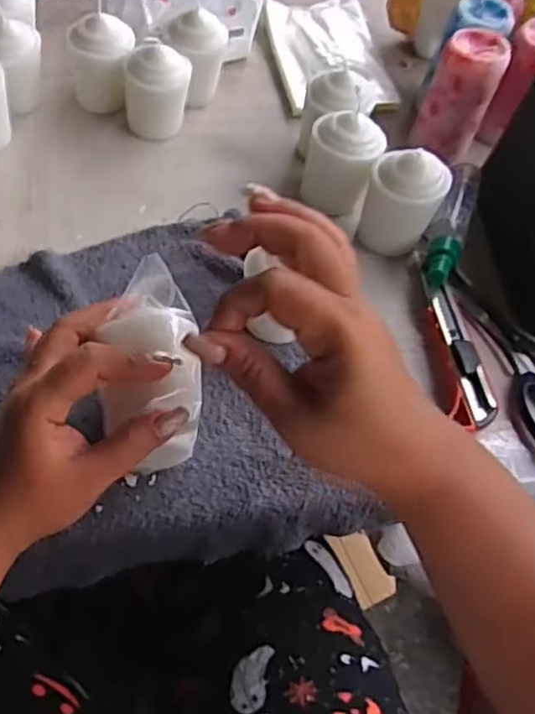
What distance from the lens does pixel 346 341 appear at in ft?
0.922

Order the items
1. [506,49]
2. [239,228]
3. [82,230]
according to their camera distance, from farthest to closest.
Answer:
[506,49] > [82,230] > [239,228]

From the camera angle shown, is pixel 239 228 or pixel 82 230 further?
pixel 82 230

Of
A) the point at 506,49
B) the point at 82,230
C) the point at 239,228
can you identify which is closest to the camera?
the point at 239,228

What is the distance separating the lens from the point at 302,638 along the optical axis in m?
0.517

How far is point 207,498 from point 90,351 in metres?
0.145

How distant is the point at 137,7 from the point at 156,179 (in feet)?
0.549

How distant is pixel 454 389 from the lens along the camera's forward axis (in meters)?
0.485

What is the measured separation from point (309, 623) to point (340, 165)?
360 mm

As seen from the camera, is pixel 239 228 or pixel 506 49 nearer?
pixel 239 228

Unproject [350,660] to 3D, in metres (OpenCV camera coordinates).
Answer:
(0.060, 0.233, 0.513)

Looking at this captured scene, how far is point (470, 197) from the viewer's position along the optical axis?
1.943 ft

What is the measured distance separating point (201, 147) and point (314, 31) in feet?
0.644

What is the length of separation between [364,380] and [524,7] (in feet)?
1.844

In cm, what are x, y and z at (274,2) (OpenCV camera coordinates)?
(0.0, -35.9, 72.9)

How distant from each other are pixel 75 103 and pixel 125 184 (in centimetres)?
11.5

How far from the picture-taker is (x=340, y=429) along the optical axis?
0.950 feet

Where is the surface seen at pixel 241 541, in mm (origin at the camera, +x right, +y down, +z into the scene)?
(-18, 119, 426)

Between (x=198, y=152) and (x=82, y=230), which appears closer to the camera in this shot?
(x=82, y=230)

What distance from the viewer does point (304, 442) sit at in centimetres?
29.5

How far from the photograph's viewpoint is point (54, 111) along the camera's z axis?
24.02 inches

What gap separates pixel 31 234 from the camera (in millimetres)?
522

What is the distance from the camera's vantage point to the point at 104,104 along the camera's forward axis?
0.602 m
